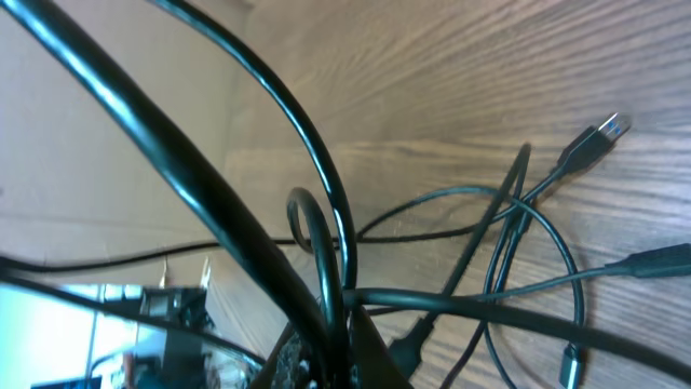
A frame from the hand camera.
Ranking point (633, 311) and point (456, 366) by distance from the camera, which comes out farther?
Point (456, 366)
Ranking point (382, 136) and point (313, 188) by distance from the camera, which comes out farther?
Point (313, 188)
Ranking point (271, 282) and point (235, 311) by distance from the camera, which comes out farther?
Point (235, 311)
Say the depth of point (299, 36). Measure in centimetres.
62.8 centimetres
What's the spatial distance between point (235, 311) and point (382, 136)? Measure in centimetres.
52.6 centimetres
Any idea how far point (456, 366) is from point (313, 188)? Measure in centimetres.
30.4 centimetres
